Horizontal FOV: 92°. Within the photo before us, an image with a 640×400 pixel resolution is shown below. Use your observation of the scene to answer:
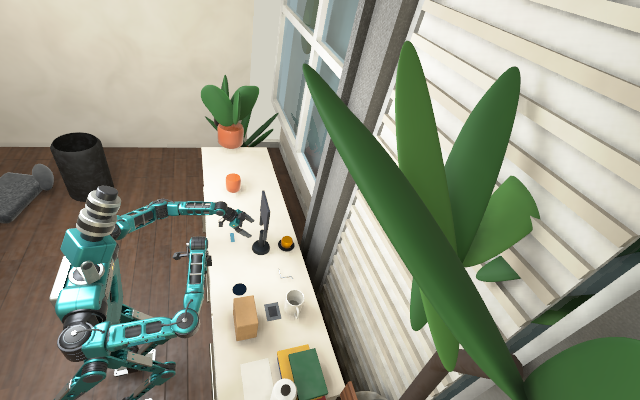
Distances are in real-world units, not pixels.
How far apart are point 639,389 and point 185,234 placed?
2.800 meters

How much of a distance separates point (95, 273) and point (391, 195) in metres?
1.070

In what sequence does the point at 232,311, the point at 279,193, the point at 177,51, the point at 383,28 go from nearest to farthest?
the point at 383,28 → the point at 232,311 → the point at 279,193 → the point at 177,51

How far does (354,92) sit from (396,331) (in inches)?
45.33

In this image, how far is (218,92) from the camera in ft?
7.197

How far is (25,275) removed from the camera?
2126 mm

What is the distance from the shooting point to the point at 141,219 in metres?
1.420

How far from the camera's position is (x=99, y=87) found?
114.75 inches

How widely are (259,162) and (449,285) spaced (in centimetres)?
212.1

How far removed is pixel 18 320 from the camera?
6.273 ft

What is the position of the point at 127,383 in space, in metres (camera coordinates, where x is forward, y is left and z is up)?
(1.781, 1.104, -1.052)

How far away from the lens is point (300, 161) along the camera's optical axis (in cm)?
266.8

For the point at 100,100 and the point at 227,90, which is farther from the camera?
the point at 100,100

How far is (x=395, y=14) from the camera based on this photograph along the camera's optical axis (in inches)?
46.89

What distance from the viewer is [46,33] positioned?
254.3 centimetres

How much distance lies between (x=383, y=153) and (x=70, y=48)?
11.068 feet

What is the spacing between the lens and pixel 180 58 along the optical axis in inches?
116.36

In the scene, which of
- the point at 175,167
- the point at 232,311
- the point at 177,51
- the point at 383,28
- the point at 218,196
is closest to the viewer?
the point at 383,28

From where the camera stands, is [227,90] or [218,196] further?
[227,90]

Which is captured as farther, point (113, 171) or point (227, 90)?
point (113, 171)

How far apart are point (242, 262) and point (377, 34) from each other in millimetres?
1293

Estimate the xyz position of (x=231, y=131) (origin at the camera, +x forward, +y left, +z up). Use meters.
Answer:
(2.375, 0.676, 0.524)

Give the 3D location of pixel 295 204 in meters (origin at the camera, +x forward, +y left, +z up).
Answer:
(3.220, 0.254, -0.047)
